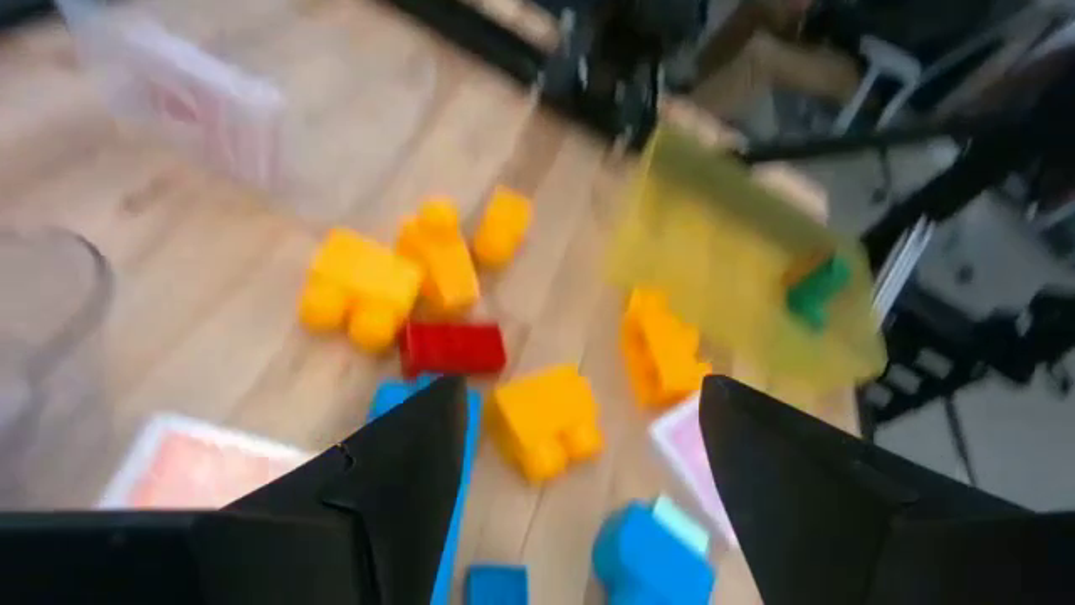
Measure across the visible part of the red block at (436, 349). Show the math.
Real size ≈ 6.6 cm
Edges: (400, 349), (503, 349)
Size in the image = 503 − 400 = 103 px
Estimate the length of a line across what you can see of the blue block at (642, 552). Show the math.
Real size ≈ 6.0 cm
Edges: (593, 552), (696, 552)
Size in the image = 696 − 593 = 103 px
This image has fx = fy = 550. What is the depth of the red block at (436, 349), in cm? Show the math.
Depth = focal length × real size / size in the image = 550 × 6.6 / 103 = 35.2 cm
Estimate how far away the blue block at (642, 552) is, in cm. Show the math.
Depth = focal length × real size / size in the image = 550 × 6.0 / 103 = 32.0 cm
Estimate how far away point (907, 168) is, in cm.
319.6
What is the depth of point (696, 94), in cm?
226.5
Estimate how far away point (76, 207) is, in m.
0.310
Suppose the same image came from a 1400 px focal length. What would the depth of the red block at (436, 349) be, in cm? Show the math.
Depth = focal length × real size / size in the image = 1400 × 6.6 / 103 = 89.7 cm
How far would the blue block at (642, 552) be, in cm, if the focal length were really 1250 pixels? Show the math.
Depth = focal length × real size / size in the image = 1250 × 6.0 / 103 = 72.8 cm
